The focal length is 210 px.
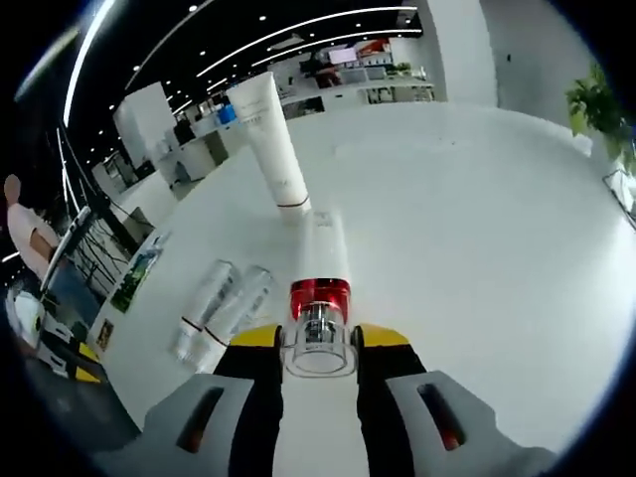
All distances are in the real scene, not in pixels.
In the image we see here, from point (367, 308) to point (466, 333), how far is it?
3.47 inches

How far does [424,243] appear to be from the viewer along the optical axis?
197 millimetres

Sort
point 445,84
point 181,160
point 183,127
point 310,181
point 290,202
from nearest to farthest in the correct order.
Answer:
point 290,202 < point 310,181 < point 445,84 < point 183,127 < point 181,160

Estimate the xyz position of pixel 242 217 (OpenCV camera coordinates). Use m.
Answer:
(-0.126, -0.028, 0.330)

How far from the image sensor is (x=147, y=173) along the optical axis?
3.143 meters

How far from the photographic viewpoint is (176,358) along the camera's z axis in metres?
0.160

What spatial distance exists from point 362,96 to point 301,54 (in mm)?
3602

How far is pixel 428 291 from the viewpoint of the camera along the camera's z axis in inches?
6.25

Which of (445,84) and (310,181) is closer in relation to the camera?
(310,181)

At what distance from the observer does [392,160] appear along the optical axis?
344mm

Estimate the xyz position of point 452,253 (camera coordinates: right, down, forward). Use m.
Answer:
(0.131, 0.019, 0.177)

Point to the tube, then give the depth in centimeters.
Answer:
[270, 149], 20.4 centimeters

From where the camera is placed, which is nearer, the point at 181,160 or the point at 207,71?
the point at 181,160

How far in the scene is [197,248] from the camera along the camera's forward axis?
301 mm

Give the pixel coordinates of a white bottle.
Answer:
[320, 260]

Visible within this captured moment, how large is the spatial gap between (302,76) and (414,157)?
17.783 ft

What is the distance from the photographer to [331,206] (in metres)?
0.284

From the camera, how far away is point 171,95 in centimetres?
349.8

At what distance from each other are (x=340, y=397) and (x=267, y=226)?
0.233m
